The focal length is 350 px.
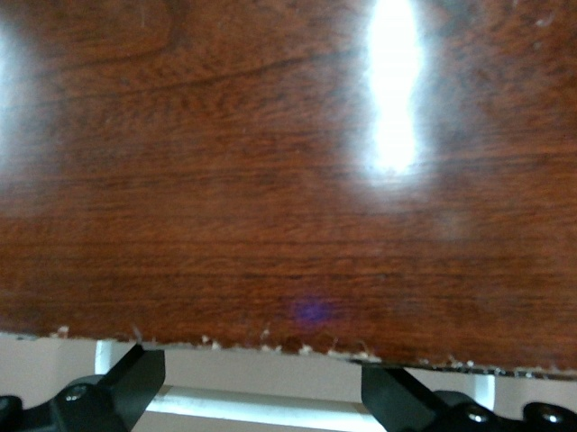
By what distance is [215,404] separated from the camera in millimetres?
148

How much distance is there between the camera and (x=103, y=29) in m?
0.117

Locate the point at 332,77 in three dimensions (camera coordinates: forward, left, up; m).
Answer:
(0.103, -0.012, 0.042)

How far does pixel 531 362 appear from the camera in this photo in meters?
0.083

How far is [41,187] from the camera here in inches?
4.27

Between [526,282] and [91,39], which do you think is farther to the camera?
[91,39]

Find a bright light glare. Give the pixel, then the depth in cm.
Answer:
(394, 100), 10.0 cm

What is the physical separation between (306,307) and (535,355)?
0.185ft

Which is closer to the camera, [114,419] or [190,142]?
[114,419]

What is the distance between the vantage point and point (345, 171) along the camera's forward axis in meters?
0.098

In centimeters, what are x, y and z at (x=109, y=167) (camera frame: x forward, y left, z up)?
(10.7, 5.6, 1.6)

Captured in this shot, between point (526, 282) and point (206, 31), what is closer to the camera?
point (526, 282)

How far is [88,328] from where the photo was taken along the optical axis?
0.098 meters

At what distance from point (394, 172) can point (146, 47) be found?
0.089 metres

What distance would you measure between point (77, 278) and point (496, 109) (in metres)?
0.128

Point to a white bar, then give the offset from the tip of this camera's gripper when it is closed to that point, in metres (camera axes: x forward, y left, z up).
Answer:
(262, 408), offset (-0.019, 0.002, -0.017)

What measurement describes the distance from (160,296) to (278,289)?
0.033 metres

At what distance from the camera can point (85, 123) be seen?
111 mm

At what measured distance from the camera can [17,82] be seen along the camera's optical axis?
0.117 m
